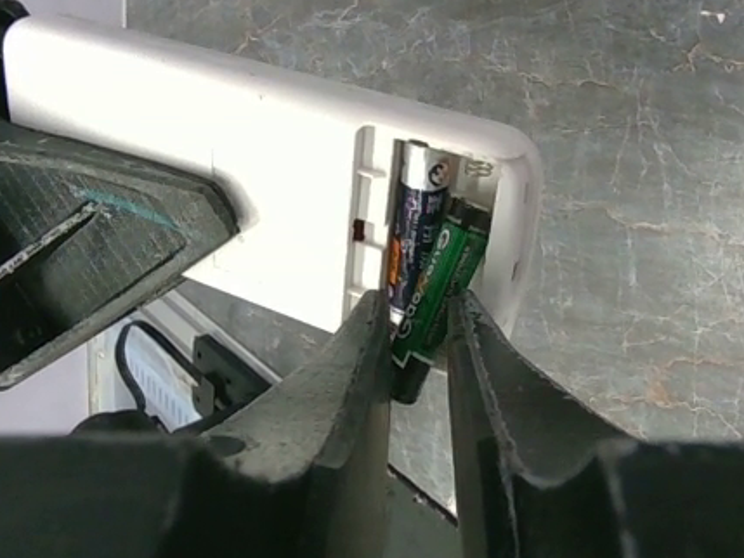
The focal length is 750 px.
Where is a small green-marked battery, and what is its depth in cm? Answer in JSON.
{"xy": [460, 246], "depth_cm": 14.5}
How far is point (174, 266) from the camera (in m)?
0.165
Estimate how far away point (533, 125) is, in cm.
33.0
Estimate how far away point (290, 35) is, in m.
0.435
